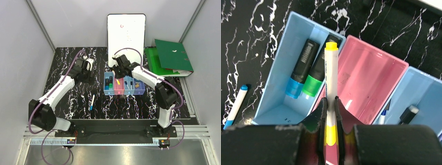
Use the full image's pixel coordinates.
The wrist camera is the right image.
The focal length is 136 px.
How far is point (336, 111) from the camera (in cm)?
10.8
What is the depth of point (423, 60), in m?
0.21
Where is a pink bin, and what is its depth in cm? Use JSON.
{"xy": [373, 65], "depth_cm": 21.9}
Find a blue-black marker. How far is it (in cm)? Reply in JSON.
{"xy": [298, 73], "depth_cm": 22.8}
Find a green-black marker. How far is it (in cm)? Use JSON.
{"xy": [316, 73], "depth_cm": 22.0}
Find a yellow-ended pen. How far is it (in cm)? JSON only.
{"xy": [331, 73], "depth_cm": 12.8}
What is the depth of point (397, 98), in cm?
22.3
